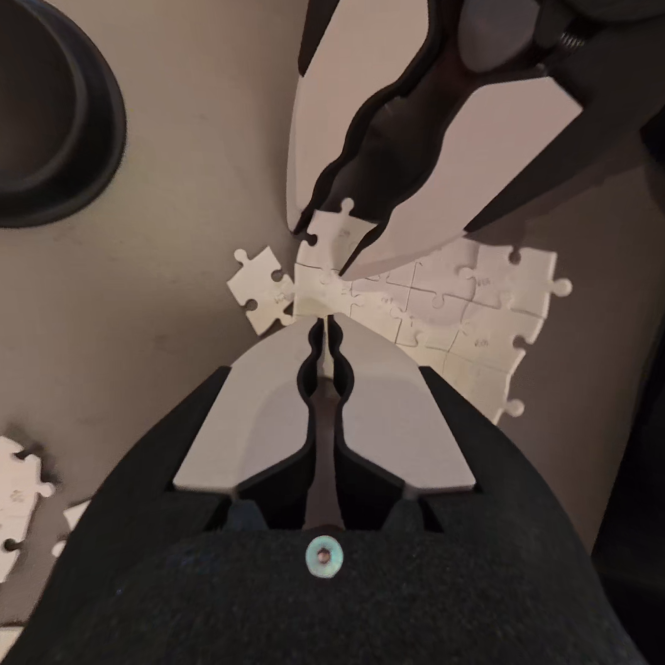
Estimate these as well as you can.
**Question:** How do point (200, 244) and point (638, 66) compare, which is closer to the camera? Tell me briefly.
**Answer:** In the comparison between point (200, 244) and point (638, 66), the closer to the camera is point (638, 66).

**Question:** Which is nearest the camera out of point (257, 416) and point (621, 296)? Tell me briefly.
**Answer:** The nearer to the camera, of point (257, 416) and point (621, 296), is point (257, 416).

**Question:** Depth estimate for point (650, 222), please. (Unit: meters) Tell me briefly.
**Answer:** The depth of point (650, 222) is 0.192 m.

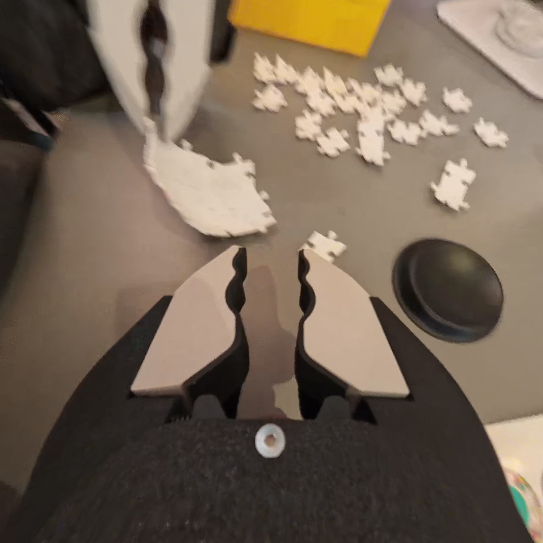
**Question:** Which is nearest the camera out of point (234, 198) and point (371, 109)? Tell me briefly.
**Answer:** The nearer to the camera, of point (234, 198) and point (371, 109), is point (234, 198).

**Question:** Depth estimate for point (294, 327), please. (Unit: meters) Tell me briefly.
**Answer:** The depth of point (294, 327) is 0.186 m.

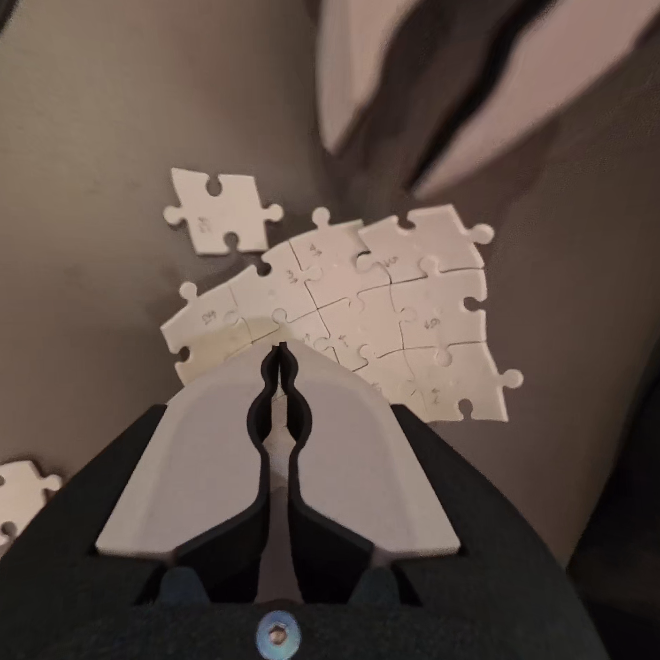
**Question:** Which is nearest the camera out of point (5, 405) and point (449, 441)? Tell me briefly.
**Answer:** The nearer to the camera, of point (5, 405) and point (449, 441), is point (5, 405).

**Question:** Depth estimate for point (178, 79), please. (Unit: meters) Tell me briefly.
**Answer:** The depth of point (178, 79) is 0.130 m.

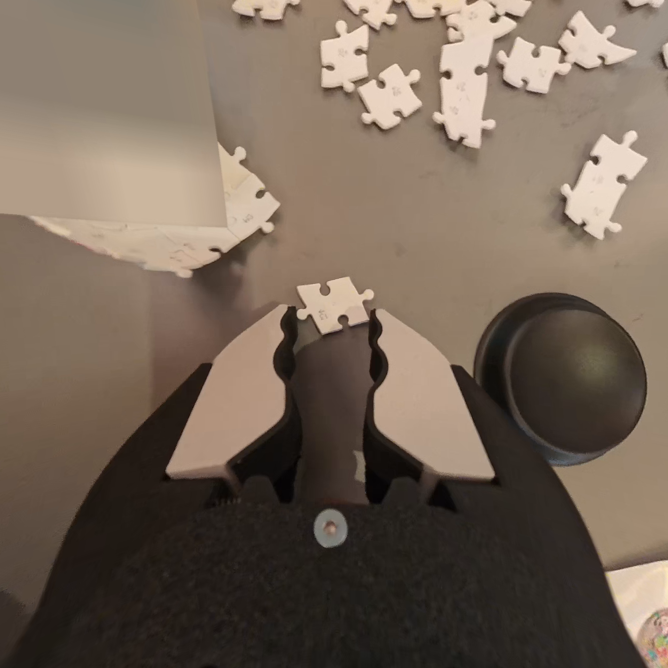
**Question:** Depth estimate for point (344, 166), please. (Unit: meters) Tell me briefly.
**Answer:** The depth of point (344, 166) is 0.153 m.

